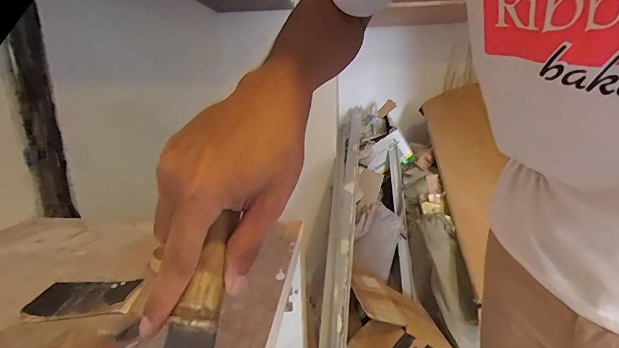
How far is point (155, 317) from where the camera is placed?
7.64 inches

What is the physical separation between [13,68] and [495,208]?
0.817 metres

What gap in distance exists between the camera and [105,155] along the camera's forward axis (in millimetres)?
625

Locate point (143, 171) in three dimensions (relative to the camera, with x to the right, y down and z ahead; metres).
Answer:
(-0.332, -0.005, 0.696)

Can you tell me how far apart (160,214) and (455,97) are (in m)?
1.973

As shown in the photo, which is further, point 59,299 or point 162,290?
point 59,299

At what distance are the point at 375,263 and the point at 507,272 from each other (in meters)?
1.105

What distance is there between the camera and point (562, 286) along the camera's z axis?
38.8cm

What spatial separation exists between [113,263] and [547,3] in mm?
579

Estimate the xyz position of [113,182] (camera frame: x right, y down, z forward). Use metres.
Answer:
(-0.386, 0.017, 0.684)

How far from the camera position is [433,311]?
5.059 ft

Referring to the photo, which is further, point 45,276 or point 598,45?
point 45,276

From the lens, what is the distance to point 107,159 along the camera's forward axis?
633 mm

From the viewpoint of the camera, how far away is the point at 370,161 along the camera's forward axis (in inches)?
71.68

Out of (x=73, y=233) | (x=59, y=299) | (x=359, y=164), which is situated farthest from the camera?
(x=359, y=164)

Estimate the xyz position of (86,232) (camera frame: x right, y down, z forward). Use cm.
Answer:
(-39.4, 10.4, 61.5)

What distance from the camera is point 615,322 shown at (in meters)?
0.351

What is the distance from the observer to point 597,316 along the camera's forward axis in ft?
1.196

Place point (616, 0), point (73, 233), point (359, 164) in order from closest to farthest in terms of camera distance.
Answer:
point (616, 0)
point (73, 233)
point (359, 164)

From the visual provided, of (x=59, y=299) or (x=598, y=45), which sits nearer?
(x=598, y=45)

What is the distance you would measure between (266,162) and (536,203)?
0.373 meters

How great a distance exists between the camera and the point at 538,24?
21.3 centimetres

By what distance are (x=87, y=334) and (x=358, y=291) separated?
1.064m
